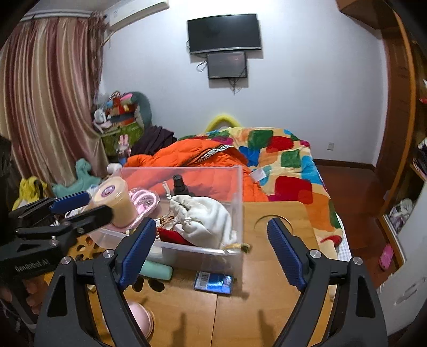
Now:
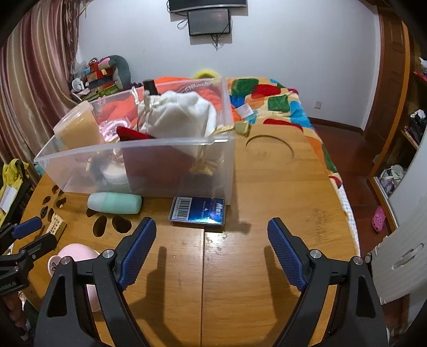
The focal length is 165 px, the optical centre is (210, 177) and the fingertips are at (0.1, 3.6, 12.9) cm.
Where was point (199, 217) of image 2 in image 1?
[214, 286]
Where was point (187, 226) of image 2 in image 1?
[205, 292]
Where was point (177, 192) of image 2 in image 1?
[199, 268]
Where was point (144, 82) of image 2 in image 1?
[173, 175]
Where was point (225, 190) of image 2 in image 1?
[234, 271]
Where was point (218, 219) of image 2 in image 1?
[228, 289]
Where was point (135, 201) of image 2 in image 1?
[168, 272]
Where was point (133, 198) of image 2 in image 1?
[166, 269]
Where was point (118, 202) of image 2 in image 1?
[154, 270]
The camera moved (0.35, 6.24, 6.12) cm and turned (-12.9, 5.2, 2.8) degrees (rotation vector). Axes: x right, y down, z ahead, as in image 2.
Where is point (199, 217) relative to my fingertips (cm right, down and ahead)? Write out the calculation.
In image 1: (214, 286)
Lens distortion: too large to triangulate
Depth: about 14.1 cm
Right of the camera = (x - centre x) * depth / focal length = (199 - 210) * 14.1 / 165 = -0.9 cm
Down from the camera = (y - centre y) * depth / focal length = (217 - 177) * 14.1 / 165 = 3.4 cm
Offset = (right, down, depth) - fingertips = (-0.9, 3.4, 14.1) - (0.1, 3.6, 12.9) = (-1.0, -0.2, 1.2) cm
Would closing now pinch that exact spot? maybe
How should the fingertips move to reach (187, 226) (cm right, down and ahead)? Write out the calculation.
In image 1: (205, 292)
Lens distortion: too large to triangulate
Depth: about 14.4 cm
Right of the camera: about -2.1 cm
Down from the camera: about 4.4 cm
Offset = (right, down, depth) - fingertips = (-2.1, 4.4, 14.4) - (0.1, 3.6, 12.9) = (-2.2, 0.8, 1.5) cm
Would closing now pinch that exact spot? maybe
